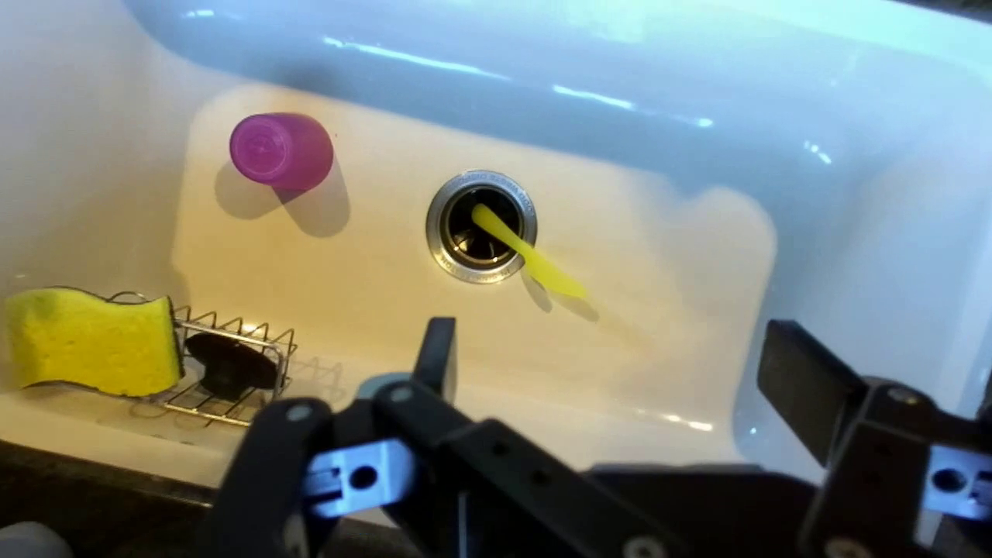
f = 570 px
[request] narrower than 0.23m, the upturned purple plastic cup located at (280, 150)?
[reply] Yes
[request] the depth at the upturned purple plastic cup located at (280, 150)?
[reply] 477mm
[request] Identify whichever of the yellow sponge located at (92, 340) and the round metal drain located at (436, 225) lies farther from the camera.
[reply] The round metal drain
